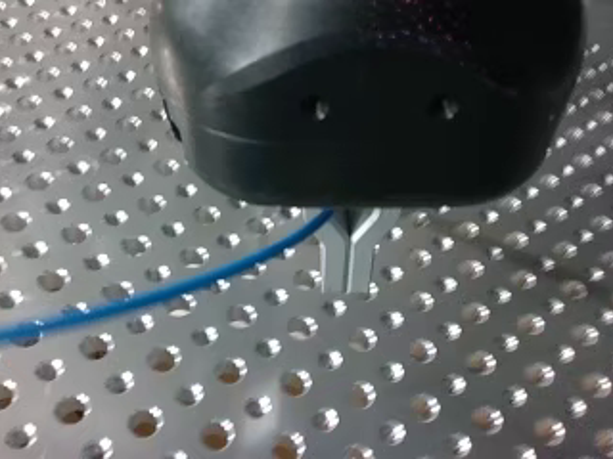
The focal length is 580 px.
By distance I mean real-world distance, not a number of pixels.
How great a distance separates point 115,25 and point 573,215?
22.5cm

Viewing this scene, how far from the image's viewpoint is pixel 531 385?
0.19 meters

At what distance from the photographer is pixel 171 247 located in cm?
20.1

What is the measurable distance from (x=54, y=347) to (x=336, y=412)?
0.09 metres

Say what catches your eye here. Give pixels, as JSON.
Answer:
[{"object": "blue cable", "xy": [127, 306]}]

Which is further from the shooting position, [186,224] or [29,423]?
[186,224]

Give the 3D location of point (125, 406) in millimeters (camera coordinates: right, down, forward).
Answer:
(-51, 50, 162)

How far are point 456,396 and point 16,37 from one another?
23.8cm

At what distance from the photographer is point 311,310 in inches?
7.64

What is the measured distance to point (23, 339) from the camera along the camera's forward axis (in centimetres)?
17.0

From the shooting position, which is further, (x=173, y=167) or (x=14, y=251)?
(x=173, y=167)

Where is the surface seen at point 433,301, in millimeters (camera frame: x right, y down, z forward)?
(45, 25, 206)

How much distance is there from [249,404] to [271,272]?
0.159ft

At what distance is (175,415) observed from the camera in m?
0.16

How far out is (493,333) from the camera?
7.92 inches

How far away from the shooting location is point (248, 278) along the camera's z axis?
0.20m

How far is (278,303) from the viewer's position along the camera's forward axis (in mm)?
196

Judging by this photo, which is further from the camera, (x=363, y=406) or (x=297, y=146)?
(x=363, y=406)
